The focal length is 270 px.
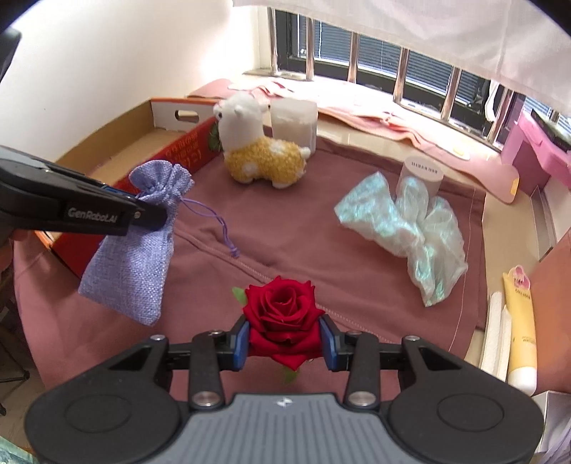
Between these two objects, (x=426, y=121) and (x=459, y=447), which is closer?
(x=459, y=447)

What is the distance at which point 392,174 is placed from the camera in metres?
0.352

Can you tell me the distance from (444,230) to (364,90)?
1.696ft

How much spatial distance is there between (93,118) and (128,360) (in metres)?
0.662

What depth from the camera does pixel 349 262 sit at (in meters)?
0.260

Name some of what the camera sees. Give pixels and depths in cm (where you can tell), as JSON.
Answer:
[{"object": "white cylinder", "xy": [294, 118], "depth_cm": 32.7}, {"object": "red rose", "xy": [282, 314], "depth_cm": 13.4}, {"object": "small jar", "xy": [420, 174], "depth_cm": 28.2}, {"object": "mauve cloth", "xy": [286, 231], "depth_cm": 28.6}, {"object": "box", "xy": [185, 150], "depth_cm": 31.9}, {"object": "yellow tube", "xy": [521, 321]}]

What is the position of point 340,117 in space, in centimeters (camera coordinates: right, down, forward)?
(10.5, -26.8, 45.1)

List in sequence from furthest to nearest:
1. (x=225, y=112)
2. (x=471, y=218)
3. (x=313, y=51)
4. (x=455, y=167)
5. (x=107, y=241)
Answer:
(x=313, y=51)
(x=455, y=167)
(x=471, y=218)
(x=225, y=112)
(x=107, y=241)

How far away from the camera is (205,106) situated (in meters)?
0.382

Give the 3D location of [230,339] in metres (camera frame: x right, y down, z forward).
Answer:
(-0.022, 0.033, 0.103)

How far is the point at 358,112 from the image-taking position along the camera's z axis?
48.4 centimetres

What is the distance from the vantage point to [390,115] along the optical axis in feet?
1.557

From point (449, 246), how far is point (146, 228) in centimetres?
26.6

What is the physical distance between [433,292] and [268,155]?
0.238 meters

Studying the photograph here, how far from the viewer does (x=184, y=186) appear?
202 millimetres

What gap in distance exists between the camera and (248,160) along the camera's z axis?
12.18 inches

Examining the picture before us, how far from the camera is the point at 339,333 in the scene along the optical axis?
0.110 metres

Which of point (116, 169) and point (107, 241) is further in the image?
point (116, 169)
